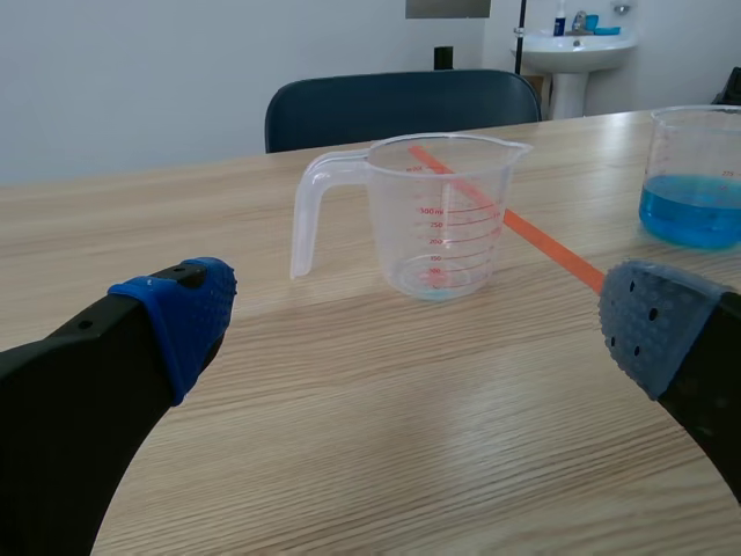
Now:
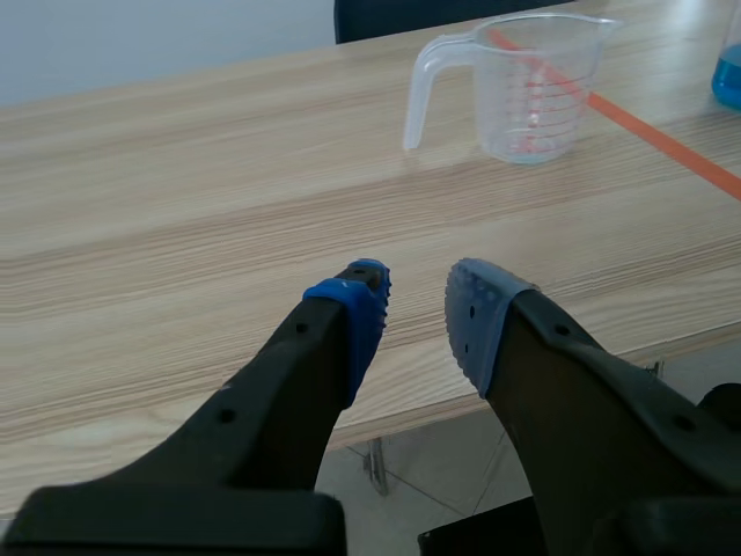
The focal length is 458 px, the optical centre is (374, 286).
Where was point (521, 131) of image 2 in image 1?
[424, 263]
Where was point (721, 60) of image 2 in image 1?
[646, 190]
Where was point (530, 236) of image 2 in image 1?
[427, 406]
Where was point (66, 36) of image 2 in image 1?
out of view
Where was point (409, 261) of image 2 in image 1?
[257, 441]
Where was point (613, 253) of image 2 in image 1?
[532, 435]
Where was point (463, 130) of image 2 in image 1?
[371, 253]
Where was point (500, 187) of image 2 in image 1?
[400, 329]
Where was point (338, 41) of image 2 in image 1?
[267, 150]
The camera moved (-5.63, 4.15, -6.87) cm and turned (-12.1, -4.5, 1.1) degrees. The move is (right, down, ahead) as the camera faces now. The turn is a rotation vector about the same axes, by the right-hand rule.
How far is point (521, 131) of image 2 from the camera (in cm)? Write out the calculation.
Same point in image 1: (424, 263)
Lens distortion: small
Corrected for the turn = (424, 263) rotated by (12.1, 4.5, -1.1) degrees = (462, 161)
Disparity in x = 462 − 521 = -59 px
Pixels from centre = 462 − 374 = 88 px
Depth = (focal length × move right − pixels from centre × move ahead) ÷ disparity = (458 × (-5.63) − 88 × (-6.87)) ÷ (-59) = (-2578.54 − (-604.56)) ÷ (-59) = -1973.98 ÷ (-59) = 33.5 cm
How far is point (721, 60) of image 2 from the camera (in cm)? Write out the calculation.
Same point in image 1: (646, 190)
Lens distortion: small
Corrected for the turn = (646, 190) rotated by (12.1, 4.5, -1.1) degrees = (717, 68)
Disparity in y = 68 − 60 = 8 px, too small to triangulate
Estimated depth ≈ 37.3 cm
